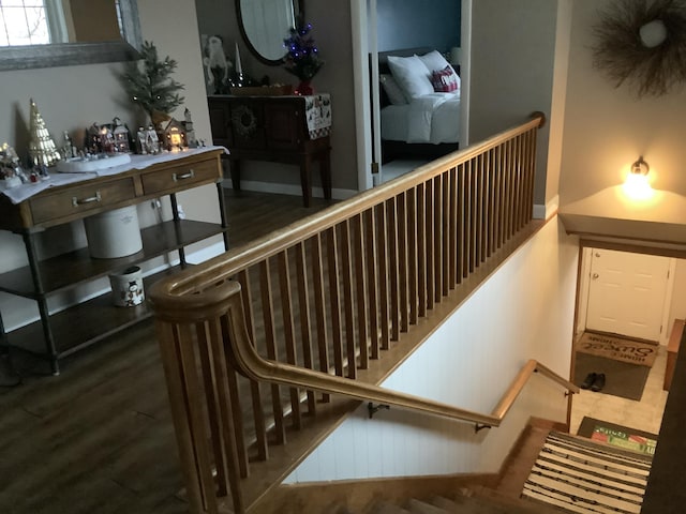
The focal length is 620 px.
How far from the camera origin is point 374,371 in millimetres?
2607

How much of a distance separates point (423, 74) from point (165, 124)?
4483 mm

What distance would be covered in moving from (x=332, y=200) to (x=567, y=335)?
2.68 m

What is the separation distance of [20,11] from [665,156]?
14.0 ft

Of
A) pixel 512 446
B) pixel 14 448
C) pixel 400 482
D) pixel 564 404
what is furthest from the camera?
pixel 564 404

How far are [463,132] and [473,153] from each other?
1599 millimetres

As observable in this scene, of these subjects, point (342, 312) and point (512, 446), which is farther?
point (512, 446)

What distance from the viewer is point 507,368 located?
442 centimetres

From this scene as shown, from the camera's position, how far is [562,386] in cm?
580

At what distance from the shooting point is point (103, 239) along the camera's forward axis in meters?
3.07

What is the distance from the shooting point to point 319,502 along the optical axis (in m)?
2.25

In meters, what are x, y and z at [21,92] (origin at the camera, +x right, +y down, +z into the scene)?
(-1.52, -0.78, 2.94)

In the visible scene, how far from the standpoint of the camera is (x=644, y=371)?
7.43 meters

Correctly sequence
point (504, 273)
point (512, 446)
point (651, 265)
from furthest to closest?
point (651, 265)
point (512, 446)
point (504, 273)

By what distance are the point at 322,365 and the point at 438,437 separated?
1.35 metres

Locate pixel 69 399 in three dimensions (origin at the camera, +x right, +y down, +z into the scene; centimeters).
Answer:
(-114, 59, 257)

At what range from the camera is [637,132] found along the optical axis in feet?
15.2

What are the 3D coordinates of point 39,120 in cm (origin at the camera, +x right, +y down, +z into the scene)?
(-143, -64, 292)

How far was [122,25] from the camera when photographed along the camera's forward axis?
10.9 feet

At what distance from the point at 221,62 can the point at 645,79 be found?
11.9 feet

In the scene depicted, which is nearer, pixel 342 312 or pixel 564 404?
pixel 342 312

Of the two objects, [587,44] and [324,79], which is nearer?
[587,44]

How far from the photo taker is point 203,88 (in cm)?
394
